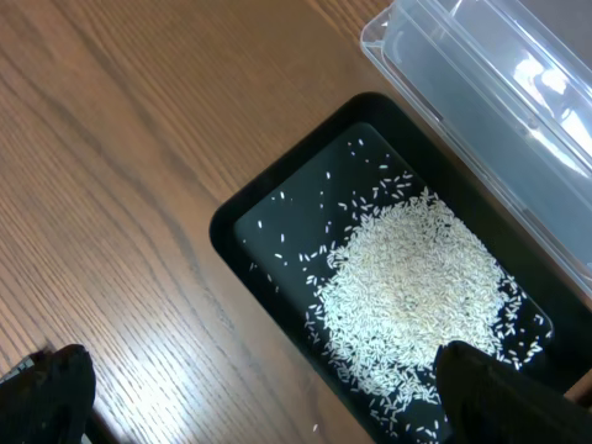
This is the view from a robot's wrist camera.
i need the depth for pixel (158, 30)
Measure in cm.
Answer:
37.1
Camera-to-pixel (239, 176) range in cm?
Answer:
35.4
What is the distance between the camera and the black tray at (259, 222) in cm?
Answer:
34.8
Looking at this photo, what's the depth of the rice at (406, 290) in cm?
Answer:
34.7
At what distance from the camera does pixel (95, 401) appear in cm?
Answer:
32.0
